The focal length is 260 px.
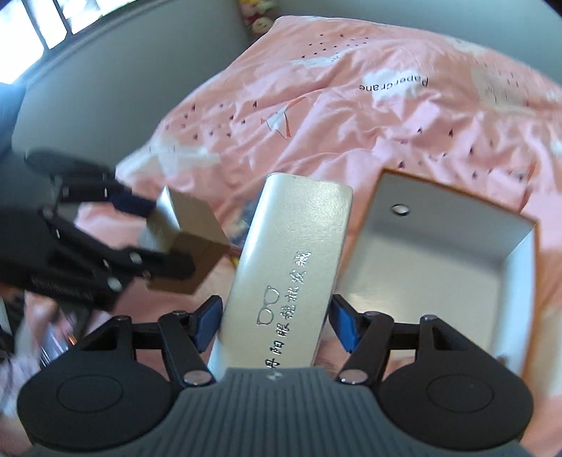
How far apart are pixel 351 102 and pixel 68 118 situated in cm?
133.4

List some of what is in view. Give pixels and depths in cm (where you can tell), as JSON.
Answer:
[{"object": "long silver glasses case", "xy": [288, 275]}, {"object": "grey wall", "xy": [104, 88], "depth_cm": 103.3}]

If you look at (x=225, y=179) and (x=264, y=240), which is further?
(x=225, y=179)

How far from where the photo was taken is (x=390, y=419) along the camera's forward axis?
0.133 ft

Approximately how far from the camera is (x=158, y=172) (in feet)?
1.36

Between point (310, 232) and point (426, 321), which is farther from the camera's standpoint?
point (310, 232)

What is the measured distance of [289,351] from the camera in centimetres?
11.8

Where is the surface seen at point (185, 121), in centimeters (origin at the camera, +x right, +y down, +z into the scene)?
(-22.3, -25.2, 56.3)

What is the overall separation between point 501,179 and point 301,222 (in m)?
0.43

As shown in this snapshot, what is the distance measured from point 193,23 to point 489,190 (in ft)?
5.83

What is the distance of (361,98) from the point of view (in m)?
0.52

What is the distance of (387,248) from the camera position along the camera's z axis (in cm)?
35.0

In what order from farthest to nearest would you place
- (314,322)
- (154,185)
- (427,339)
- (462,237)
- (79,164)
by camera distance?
(154,185), (462,237), (79,164), (314,322), (427,339)

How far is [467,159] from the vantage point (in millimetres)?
383

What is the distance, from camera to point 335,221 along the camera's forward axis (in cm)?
13.6

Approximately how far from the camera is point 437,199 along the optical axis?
0.27 meters

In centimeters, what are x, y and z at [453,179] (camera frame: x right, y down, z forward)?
(27.1, -8.0, 35.2)

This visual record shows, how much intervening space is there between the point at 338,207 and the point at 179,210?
0.11 metres
